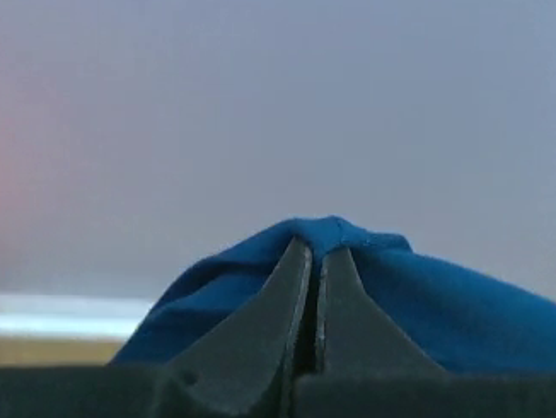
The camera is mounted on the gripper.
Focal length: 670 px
Operator: Between pixel [96, 110] and pixel [237, 369], what's closest to the camera?
Robot: pixel [237, 369]
Operator: Between pixel [492, 174] and pixel [486, 23], what's closest to the camera?
Robot: pixel [486, 23]
Operator: Of pixel [38, 67] and pixel [82, 214], which has the smaller depth?
Robot: pixel [38, 67]
Operator: What's the distance to pixel [428, 82] from the camera position?
Robot: ~0.442 meters
Operator: Please estimate how far pixel [96, 110] lies from pixel [486, 23].
Robot: ~0.251 meters
Operator: How far off is pixel [82, 214] from pixel [428, 82]?
Robot: ~0.266 meters
